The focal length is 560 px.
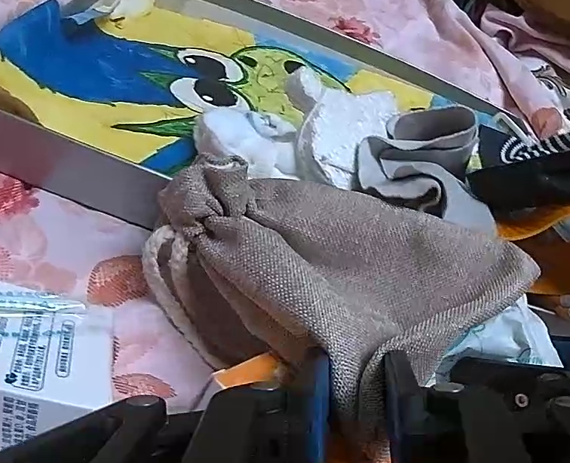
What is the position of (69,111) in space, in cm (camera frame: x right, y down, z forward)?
(-12.1, -6.5, 29.4)

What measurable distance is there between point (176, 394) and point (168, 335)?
25 millimetres

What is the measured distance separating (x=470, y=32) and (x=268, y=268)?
524mm

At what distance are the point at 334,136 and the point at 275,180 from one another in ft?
0.18

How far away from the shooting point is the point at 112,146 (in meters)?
0.29

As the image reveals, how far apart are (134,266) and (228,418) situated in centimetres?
15.4

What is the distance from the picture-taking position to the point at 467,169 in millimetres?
262

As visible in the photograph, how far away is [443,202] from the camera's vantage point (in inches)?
9.61

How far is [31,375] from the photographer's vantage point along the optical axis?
146 mm

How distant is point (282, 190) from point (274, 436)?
4.26 inches

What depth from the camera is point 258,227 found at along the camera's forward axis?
0.593 feet

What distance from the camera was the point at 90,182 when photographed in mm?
246

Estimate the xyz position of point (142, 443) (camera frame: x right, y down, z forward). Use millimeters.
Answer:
(-23, 33, 83)

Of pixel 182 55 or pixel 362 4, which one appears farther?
pixel 362 4

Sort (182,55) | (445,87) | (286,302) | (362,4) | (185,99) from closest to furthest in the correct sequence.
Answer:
1. (286,302)
2. (185,99)
3. (182,55)
4. (445,87)
5. (362,4)

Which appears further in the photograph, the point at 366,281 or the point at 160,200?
the point at 160,200

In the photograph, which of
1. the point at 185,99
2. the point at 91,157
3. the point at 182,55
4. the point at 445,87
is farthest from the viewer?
the point at 445,87

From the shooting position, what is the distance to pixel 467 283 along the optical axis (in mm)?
180

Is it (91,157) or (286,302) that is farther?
(91,157)

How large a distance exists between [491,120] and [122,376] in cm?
39.0

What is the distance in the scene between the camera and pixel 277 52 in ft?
1.45

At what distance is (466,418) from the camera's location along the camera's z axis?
89 mm

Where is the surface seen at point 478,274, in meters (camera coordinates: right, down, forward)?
(0.065, 0.014, 0.182)
